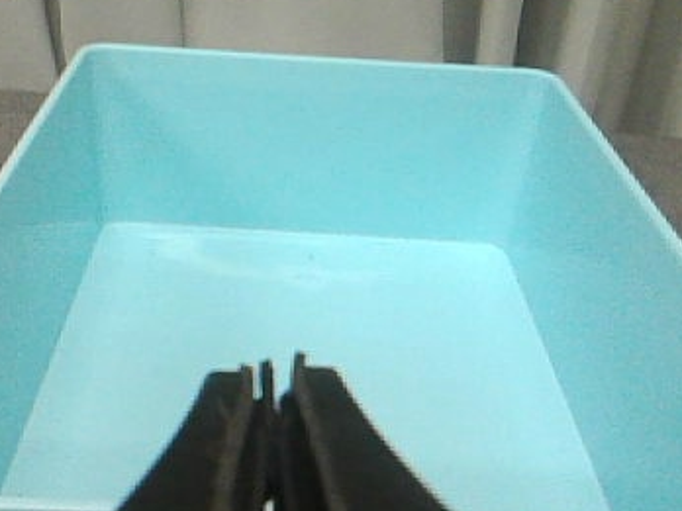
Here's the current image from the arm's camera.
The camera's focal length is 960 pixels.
**Question:** What is the distance between the camera and the point at (269, 472)?
A: 0.056 meters
B: 0.116 meters
C: 0.242 meters
**Answer:** B

**Question:** Tell me: the point at (622, 490) or the point at (83, 104), which is nearer the camera?
A: the point at (83, 104)
B: the point at (622, 490)
**Answer:** B

**Question:** How far from the camera would you say the point at (10, 222) is?
A: 0.340 meters
B: 0.686 meters
**Answer:** A

**Question:** I'd like the distance from the camera to the point at (534, 218).
A: 1.113 meters
B: 0.729 meters
C: 0.313 meters
D: 0.477 meters
**Answer:** D

**Question:** How far away from the viewer does the point at (314, 423) sit?
A: 0.100 meters
B: 0.155 meters
**Answer:** A

**Question:** If you measured straight from the point at (10, 222) to the point at (83, 104) with a ruler, what would you get?
A: 0.123 meters
B: 0.044 meters
C: 0.074 meters
**Answer:** A

